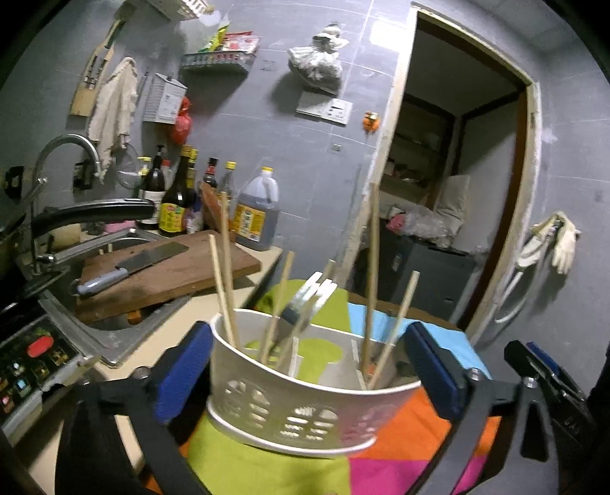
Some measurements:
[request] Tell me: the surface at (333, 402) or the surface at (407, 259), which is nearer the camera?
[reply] the surface at (333, 402)
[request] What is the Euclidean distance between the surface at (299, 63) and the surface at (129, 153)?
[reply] 0.593 meters
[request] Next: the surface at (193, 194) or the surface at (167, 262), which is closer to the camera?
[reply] the surface at (167, 262)
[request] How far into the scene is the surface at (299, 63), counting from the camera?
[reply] 0.530 meters
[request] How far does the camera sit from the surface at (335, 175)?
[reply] 0.720 meters
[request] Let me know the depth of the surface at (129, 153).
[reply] 0.519 meters
